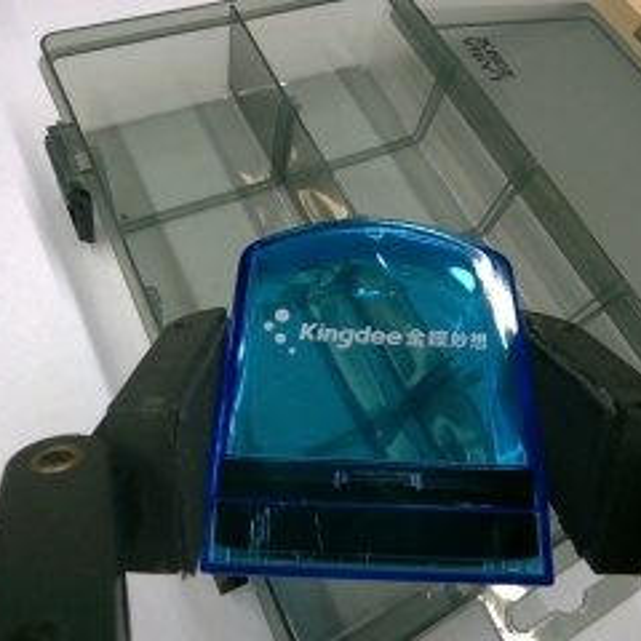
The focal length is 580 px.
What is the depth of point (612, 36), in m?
0.282
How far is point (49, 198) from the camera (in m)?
0.202
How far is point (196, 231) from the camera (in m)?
0.204
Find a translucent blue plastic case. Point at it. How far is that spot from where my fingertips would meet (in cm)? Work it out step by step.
Where the fingertips would meet: pixel (365, 353), depth ≈ 11.2 cm
Translucent blue plastic case: pixel (377, 479), depth ≈ 7.4 cm
Forward = object depth − fingertip depth = 7.4 − 11.2 = -3.8 cm
Right of the fingertips ≈ -0.1 cm
Down from the fingertips ≈ 1.4 cm
Distance = √(forward² + right² + down²) = √((-3.8)² + (-0.1)² + 1.4²) = 4.1 cm
